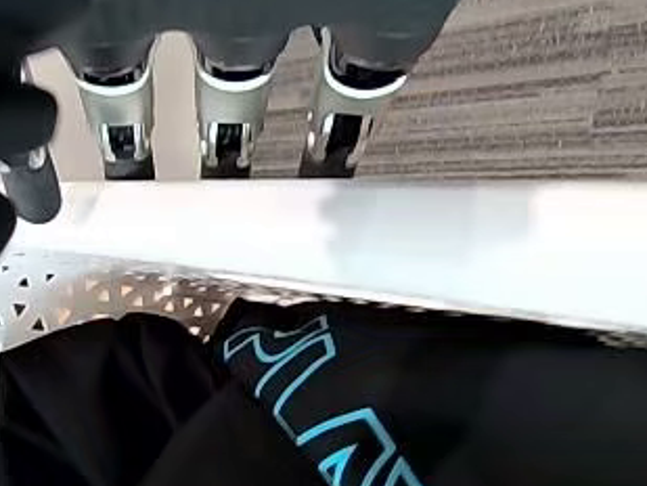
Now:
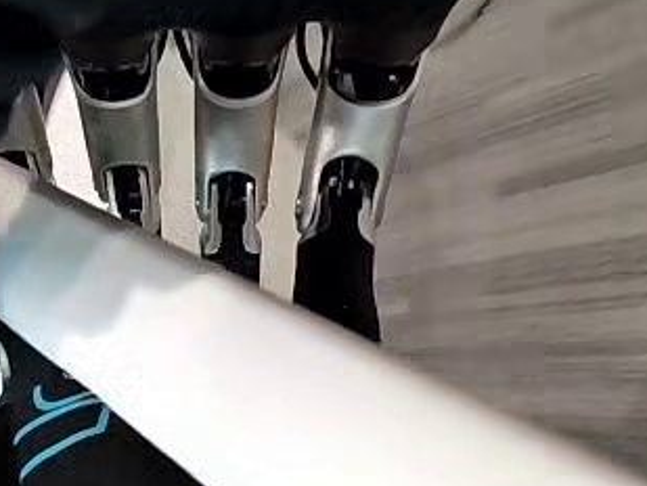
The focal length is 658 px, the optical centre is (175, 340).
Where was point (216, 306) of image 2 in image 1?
moved
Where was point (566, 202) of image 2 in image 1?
out of view
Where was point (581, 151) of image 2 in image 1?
out of view
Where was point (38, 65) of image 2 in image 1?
on the gripper
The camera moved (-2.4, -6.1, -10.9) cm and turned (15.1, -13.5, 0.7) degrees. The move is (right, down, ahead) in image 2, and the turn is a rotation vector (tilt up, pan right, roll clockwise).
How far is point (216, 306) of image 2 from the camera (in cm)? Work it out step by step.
Same point in image 1: it moved, so can't triangulate
Depth by eye ~ 8.4 cm
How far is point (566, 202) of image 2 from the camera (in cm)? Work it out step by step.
Same point in image 1: out of view, so can't triangulate
Depth by eye ~ 83.2 cm
